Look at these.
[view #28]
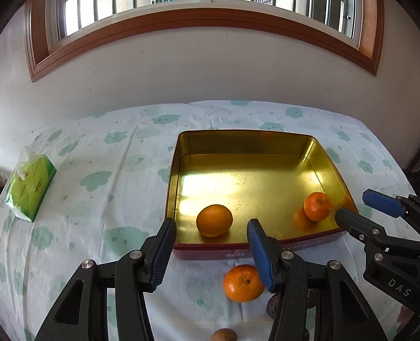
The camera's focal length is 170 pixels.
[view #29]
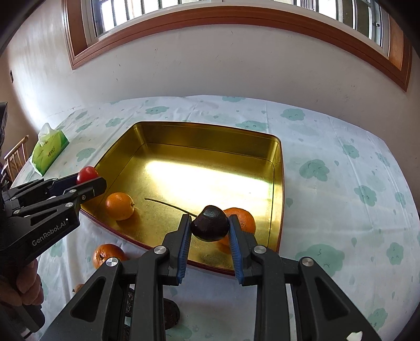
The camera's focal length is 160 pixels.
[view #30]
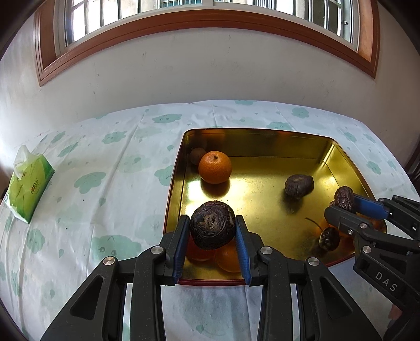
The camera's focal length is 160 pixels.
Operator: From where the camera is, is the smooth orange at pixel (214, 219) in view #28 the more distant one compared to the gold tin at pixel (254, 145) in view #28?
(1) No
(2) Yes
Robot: 1
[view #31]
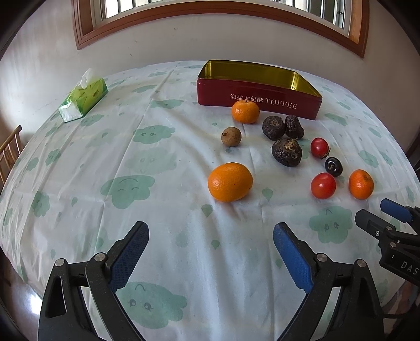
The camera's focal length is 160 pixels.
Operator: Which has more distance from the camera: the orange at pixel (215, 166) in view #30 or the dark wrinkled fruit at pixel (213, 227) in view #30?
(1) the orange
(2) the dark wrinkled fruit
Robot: 1
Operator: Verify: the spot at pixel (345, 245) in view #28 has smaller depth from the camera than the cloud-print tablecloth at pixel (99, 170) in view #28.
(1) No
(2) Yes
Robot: 2
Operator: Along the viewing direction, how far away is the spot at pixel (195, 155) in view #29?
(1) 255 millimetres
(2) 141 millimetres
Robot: 1
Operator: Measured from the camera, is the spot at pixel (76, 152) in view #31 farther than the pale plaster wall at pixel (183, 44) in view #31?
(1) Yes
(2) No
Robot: 2
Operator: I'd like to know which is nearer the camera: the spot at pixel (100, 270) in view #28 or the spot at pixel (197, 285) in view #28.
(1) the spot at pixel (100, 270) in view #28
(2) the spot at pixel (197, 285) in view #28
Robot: 1
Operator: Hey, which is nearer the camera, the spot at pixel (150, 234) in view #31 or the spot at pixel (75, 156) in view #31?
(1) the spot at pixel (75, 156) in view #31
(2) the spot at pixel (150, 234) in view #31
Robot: 2
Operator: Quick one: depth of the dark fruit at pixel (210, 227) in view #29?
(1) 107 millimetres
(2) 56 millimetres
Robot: 1
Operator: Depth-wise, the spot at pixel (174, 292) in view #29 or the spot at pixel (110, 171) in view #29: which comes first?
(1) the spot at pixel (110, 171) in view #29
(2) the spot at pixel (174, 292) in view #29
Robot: 2
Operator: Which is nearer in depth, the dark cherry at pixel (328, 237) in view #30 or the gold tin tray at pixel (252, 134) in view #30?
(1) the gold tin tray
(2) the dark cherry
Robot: 2
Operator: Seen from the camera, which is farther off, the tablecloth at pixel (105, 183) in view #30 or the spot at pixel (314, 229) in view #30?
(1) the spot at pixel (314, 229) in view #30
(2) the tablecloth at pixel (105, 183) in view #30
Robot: 2
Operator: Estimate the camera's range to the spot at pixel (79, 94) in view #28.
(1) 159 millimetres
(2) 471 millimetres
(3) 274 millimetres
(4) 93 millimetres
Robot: 2
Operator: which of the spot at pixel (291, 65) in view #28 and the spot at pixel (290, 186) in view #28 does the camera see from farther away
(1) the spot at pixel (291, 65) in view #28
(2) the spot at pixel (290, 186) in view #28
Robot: 1
